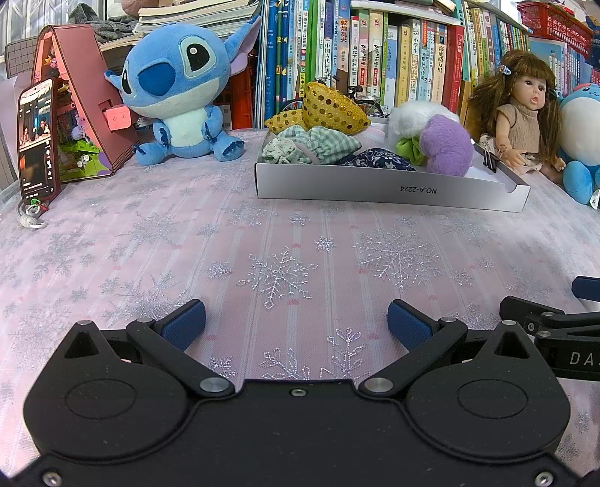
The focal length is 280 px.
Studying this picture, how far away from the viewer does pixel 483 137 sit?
1.257 feet

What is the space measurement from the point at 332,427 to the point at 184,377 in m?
0.04

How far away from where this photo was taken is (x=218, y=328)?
143 mm

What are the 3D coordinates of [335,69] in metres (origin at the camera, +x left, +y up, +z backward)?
(-0.063, 0.278, -0.408)

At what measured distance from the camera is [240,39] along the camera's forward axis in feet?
0.95

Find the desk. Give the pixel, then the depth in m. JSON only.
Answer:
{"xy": [285, 240], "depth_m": 0.205}

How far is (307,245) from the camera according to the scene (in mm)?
200

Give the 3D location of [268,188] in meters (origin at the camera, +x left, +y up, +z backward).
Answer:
(0.027, 0.042, -0.247)

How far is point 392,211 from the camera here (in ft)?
0.78

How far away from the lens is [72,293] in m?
0.15

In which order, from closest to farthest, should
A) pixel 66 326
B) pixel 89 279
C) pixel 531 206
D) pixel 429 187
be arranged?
pixel 66 326
pixel 89 279
pixel 429 187
pixel 531 206

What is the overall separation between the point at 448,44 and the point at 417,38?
0.195ft

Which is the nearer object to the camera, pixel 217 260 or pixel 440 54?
pixel 217 260

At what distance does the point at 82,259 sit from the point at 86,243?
0.02 meters

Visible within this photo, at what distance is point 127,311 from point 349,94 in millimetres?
416

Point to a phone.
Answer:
[38, 141]

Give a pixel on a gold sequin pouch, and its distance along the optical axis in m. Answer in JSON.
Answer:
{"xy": [332, 111], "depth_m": 0.265}

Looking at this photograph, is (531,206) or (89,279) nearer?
(89,279)

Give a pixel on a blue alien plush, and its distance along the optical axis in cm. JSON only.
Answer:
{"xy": [176, 94], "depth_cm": 26.8}

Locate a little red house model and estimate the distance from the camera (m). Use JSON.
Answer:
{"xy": [81, 97], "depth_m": 0.251}

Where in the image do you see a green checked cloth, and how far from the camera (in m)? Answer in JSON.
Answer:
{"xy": [315, 144], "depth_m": 0.265}

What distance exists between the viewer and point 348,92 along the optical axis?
39.9 centimetres

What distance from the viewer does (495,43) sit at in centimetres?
36.2
